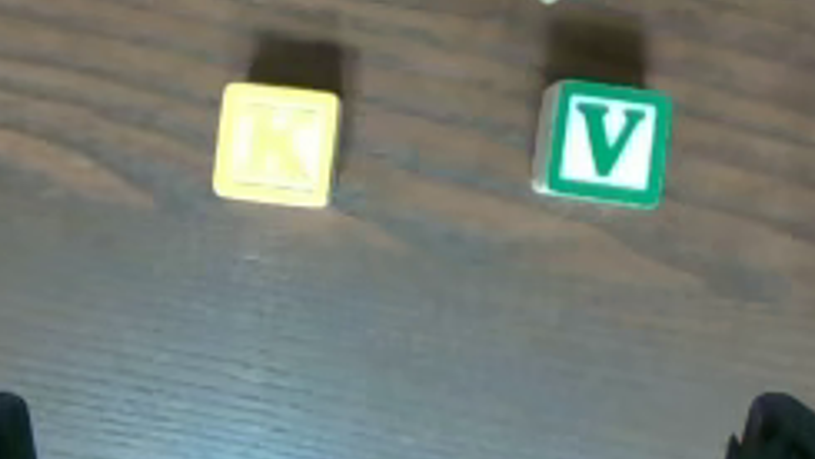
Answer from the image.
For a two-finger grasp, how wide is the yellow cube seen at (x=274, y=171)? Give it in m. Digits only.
0.030
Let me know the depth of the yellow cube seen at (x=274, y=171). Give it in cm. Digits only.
28.3
